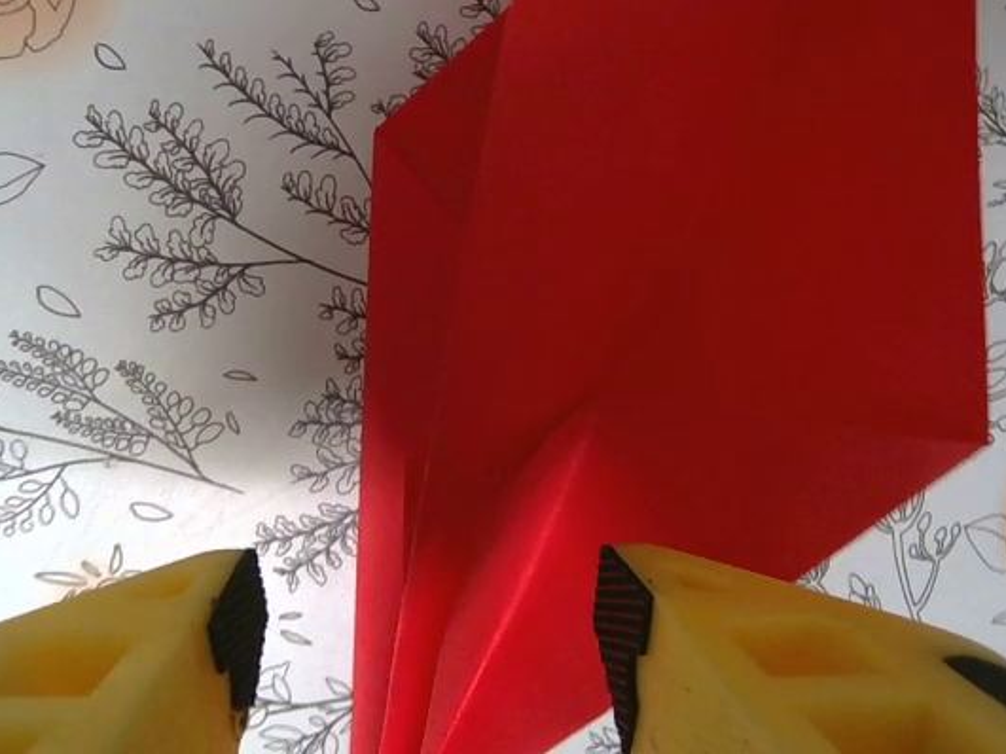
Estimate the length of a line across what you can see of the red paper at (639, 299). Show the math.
Real size ≈ 9.5 cm
Edge pixels: (370, 299), (980, 299)
Size in pixels = 980 - 370 = 610 px
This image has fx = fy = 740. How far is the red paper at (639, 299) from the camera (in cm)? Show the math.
Depth = focal length × real size / size in pixels = 740 × 9.5 / 610 = 11.5 cm
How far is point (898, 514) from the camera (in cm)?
14.4
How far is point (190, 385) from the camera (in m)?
0.12
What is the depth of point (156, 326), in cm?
11.4
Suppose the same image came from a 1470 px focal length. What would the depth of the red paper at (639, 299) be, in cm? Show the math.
Depth = focal length × real size / size in pixels = 1470 × 9.5 / 610 = 22.9 cm
